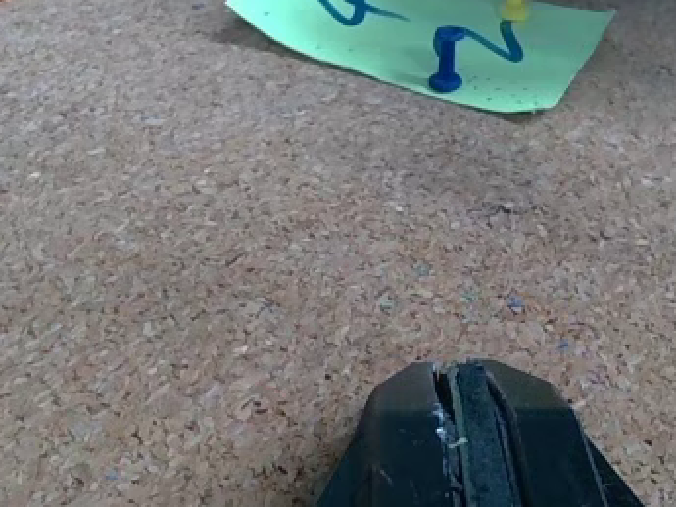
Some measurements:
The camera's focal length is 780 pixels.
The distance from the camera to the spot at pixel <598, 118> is 16.1 centimetres.
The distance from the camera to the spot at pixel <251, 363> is 11.4 centimetres.
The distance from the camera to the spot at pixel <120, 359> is 11.5 centimetres.
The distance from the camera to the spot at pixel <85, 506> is 9.8 centimetres.
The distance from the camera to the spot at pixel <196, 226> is 13.7 centimetres.
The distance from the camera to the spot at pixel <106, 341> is 11.8 centimetres.
